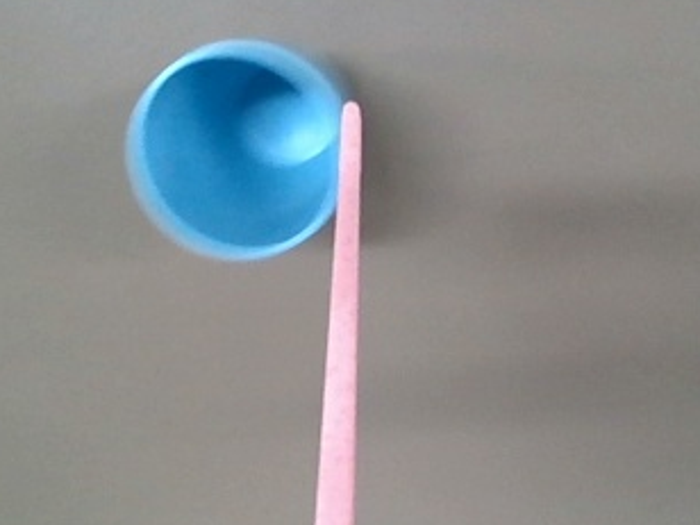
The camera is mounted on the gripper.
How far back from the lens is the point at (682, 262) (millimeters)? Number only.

425

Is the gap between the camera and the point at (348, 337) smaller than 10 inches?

yep

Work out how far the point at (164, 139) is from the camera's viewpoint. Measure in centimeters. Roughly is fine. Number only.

37

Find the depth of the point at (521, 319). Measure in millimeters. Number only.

444

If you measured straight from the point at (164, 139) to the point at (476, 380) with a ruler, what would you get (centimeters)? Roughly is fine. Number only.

20

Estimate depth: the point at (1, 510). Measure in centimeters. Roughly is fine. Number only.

52

